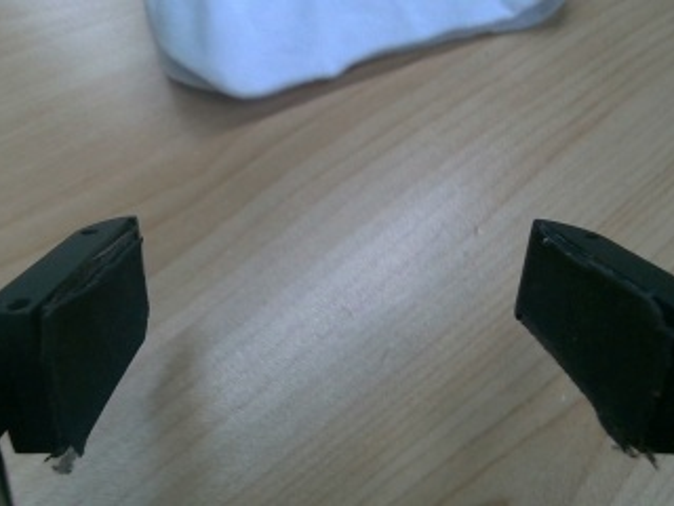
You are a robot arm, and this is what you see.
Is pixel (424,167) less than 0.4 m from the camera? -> Yes.
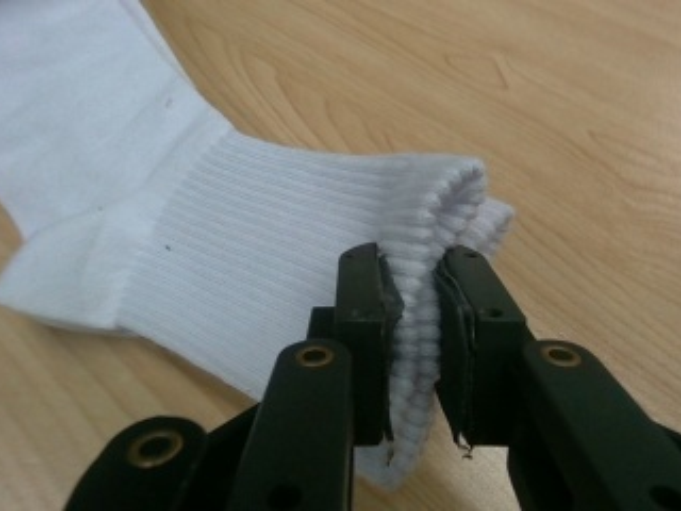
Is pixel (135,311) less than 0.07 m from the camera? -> No.
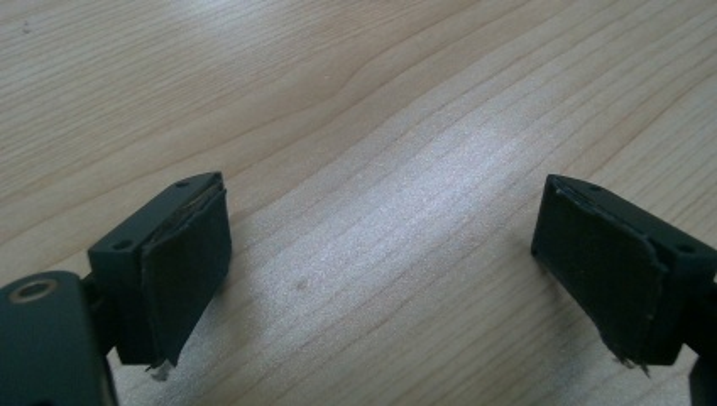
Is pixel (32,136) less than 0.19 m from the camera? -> Yes.
